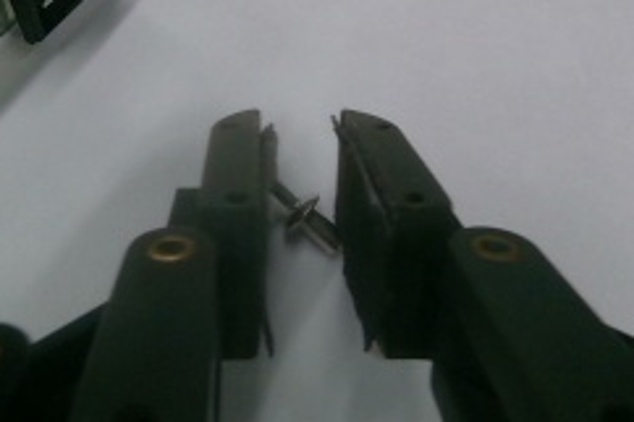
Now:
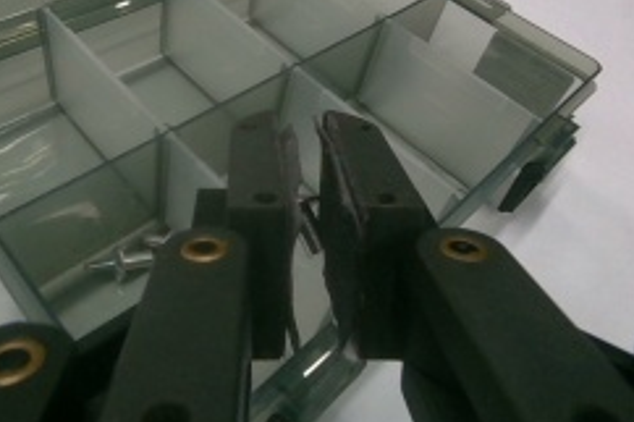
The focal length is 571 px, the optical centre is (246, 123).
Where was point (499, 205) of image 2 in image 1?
[31, 33]
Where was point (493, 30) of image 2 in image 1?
out of view
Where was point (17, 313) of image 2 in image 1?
out of view
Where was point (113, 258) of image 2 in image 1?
out of view
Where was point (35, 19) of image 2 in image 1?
out of view
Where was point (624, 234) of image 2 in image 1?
[246, 25]
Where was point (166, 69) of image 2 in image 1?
out of view
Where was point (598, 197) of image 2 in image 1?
out of view
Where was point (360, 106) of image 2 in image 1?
out of view
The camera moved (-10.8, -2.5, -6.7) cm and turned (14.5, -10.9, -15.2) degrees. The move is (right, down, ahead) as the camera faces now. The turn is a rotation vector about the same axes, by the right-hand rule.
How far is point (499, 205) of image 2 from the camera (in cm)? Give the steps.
In image 1: (31, 33)
Lens distortion: small
Corrected for the turn = (31, 33) rotated by (-14.5, 10.9, 15.2) degrees = (160, 142)
Shift in x = 160 - 499 = -339 px
Pixels from centre = 160 - 246 = -86 px
Depth = (focal length * move right - pixels from centre * move ahead) / shift = (571 * (-10.8) - (-86) * (-6.7)) / (-339) = (-6166.8 - 576.2) / (-339) = -6743 / (-339) = 19.9 cm
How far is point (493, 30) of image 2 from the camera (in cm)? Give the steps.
In image 1: out of view, so can't triangulate
Depth by eye ~ 22.4 cm
